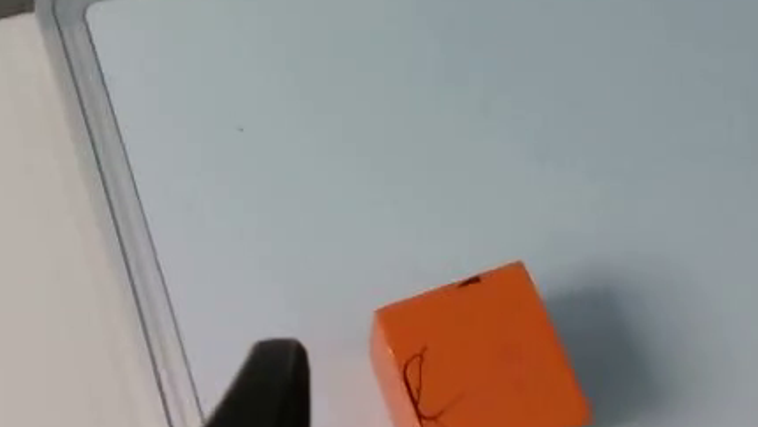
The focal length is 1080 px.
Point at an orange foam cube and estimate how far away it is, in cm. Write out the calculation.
Location: (480, 387)
Edge pixels: (389, 409), (560, 348)
Size in pixels = sqrt((560 - 389)**2 + (409 - 348)**2) = 182 px
True size ~ 5.7 cm
Depth = focal length * true size / size in pixels = 1080 * 5.7 / 182 = 33.8 cm
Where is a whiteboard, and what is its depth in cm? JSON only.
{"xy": [631, 78], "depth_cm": 43.8}
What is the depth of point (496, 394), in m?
0.316
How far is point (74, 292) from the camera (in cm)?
38.7
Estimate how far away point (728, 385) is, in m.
0.374
